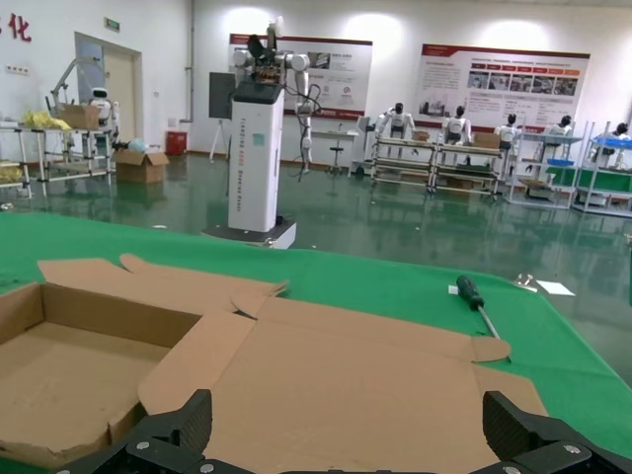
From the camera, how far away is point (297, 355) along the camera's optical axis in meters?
0.374

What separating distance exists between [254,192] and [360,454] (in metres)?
2.332

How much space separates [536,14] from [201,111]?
18.572ft

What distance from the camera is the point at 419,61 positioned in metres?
6.217

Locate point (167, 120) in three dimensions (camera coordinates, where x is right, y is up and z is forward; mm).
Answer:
(-2665, 2092, 6806)

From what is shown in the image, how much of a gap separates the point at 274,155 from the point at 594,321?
2319 mm

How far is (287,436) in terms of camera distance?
0.938 ft

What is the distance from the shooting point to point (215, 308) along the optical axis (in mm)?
413

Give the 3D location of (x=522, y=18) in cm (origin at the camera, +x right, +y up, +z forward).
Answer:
(313.6, 338.8, 585.9)

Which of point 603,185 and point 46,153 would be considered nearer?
point 46,153

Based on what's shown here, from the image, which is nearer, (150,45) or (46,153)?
(46,153)

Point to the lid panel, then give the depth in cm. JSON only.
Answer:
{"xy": [375, 385], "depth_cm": 34.5}

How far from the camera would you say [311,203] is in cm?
468.9

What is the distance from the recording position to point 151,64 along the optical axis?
6.353 meters

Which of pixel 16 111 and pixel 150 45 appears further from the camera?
pixel 150 45

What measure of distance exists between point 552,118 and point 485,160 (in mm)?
1303

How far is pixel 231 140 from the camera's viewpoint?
246.5cm

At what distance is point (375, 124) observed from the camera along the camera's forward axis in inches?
247.22
